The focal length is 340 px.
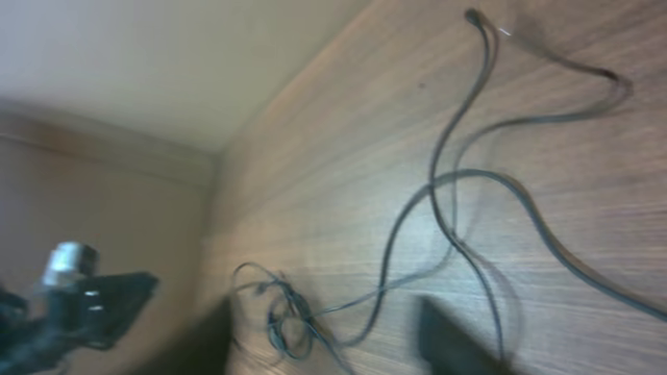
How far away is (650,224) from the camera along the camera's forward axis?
18.3 cm

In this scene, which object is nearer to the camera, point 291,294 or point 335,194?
point 335,194

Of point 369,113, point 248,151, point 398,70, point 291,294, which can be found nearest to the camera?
point 398,70

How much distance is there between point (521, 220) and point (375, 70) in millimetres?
275

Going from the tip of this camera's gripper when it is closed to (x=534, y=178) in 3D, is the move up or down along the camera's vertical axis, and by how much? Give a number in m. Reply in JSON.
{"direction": "up", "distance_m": 0.041}

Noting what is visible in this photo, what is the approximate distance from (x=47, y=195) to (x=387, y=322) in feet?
2.978

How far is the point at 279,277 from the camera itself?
1.745ft

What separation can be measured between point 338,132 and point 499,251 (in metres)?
0.288

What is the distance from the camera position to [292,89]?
2.182ft

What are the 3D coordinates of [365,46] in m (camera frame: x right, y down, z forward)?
(0.049, -0.196, 0.471)

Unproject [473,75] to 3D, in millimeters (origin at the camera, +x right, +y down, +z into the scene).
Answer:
(130, -101, 304)

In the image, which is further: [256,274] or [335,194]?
[256,274]

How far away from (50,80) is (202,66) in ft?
1.269

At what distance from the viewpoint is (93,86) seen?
2.521 ft

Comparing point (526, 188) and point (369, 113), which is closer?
point (526, 188)

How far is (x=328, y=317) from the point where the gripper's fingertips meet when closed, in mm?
333

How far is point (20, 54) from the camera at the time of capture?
2.209 ft

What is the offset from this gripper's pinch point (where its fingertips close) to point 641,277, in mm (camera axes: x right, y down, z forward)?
(169, 15, 87)

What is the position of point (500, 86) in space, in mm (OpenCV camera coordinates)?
(141, -83, 278)

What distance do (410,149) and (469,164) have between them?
0.076 m

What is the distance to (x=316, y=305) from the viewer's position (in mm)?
432

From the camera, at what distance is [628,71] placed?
8.13 inches

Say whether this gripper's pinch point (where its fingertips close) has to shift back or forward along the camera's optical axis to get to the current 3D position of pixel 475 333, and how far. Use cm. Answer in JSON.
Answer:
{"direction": "back", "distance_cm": 2.3}

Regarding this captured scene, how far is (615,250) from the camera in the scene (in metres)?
0.193

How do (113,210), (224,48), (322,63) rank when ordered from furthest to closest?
(113,210), (224,48), (322,63)

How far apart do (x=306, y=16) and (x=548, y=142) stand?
432mm

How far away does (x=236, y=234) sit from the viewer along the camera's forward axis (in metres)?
0.752
